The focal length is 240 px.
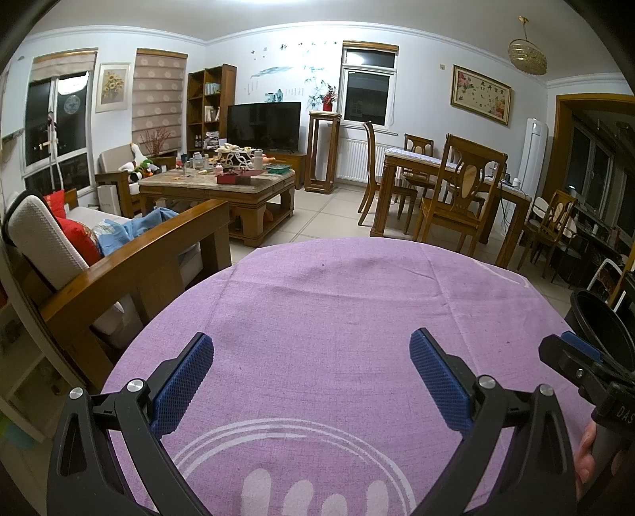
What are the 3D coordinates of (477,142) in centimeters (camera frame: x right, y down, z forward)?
(232.4, -175.2, 257.4)

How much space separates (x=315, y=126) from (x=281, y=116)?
1.689ft

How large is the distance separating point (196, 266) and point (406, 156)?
5.511 feet

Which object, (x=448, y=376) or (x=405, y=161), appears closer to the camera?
(x=448, y=376)

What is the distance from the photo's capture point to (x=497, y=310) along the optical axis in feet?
0.799

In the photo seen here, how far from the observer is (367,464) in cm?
11.6

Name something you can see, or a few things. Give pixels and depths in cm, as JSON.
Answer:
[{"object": "TV", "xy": [264, 127], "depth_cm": 309.7}, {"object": "wooden sofa", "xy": [130, 261], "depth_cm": 58.6}, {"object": "cluttered coffee table", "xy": [198, 181], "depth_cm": 174.1}]

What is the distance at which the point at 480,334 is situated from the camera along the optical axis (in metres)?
0.211

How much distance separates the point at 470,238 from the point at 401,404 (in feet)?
9.556

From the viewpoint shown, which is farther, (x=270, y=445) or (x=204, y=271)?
(x=204, y=271)

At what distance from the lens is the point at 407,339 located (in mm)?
205

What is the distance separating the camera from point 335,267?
275 mm

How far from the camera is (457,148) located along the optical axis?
1160mm

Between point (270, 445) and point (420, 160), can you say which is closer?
point (270, 445)

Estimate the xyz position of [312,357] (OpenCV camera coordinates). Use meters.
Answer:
(0.000, 0.071, 0.182)

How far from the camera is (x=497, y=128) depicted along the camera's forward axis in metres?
2.334

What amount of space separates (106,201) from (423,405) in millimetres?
3291

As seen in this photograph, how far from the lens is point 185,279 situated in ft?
3.138
